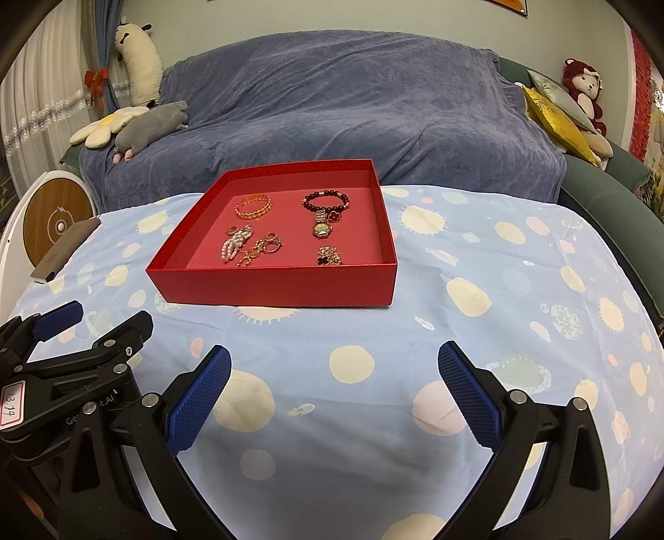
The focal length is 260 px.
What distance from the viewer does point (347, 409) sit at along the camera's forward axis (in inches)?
6.34

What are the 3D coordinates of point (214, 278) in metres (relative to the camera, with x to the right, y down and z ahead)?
(-0.103, 0.007, 0.207)

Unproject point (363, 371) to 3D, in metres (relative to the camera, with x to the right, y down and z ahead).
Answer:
(0.024, 0.078, 0.183)

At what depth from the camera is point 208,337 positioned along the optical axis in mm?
207

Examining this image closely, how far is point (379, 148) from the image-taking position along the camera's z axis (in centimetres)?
73.7

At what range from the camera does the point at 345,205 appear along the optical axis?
0.344m

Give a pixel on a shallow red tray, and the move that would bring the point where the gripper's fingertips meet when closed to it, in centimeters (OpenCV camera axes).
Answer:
[274,287], offset (-4.9, -2.2, 8.2)

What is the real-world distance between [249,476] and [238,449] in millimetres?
22

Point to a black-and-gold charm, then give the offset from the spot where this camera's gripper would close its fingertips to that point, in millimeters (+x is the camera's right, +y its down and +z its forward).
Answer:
(329, 256), offset (-4, -51, 144)

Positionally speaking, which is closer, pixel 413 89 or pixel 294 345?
pixel 294 345

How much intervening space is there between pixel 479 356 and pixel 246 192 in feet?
1.313

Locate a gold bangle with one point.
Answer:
[253,207]

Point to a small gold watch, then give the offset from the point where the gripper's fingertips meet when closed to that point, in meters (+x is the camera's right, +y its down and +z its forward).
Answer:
(322, 227), offset (-0.013, -0.087, 0.175)

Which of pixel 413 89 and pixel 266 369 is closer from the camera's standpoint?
pixel 266 369

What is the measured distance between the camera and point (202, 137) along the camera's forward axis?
32.49 inches

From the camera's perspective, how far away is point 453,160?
2.384ft

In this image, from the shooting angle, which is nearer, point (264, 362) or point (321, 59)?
point (264, 362)

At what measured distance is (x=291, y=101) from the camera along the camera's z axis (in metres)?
0.962

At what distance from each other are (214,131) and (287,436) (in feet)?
3.612

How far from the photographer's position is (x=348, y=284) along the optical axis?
0.669 feet

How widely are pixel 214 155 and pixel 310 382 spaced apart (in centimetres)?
86.8

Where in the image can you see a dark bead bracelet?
(326, 200)
